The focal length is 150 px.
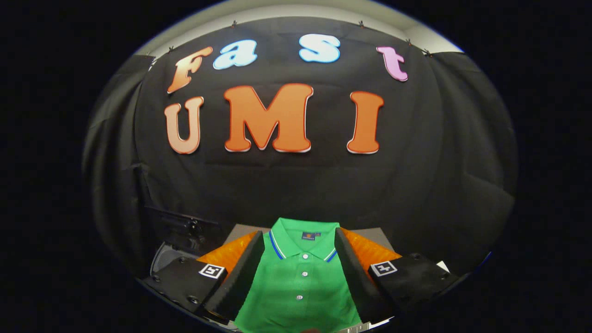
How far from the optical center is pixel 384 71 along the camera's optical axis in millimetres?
494

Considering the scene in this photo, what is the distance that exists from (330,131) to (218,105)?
539 millimetres

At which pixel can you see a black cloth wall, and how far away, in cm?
[296,185], 69.7 cm

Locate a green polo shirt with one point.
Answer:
(300, 286)

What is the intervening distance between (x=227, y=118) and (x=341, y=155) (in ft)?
1.809

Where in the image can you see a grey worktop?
[240, 230]

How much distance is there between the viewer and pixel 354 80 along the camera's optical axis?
1.726 ft

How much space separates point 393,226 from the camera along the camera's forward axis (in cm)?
81.1

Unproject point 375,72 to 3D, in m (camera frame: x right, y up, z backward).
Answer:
(0.369, 0.542, -0.503)

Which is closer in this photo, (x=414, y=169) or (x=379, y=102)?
(x=379, y=102)

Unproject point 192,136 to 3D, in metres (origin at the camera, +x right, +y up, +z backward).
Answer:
(-0.555, 0.193, -0.596)

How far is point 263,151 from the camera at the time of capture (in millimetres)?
636

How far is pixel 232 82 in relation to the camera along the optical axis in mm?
519

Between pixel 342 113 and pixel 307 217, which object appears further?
pixel 307 217

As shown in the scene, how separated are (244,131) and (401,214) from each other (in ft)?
3.505

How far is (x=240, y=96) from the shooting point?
544 millimetres

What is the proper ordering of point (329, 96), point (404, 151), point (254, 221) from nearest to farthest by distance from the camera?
1. point (329, 96)
2. point (404, 151)
3. point (254, 221)

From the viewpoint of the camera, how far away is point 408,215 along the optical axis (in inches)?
30.54

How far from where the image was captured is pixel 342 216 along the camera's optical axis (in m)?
0.769

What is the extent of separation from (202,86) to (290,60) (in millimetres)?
462
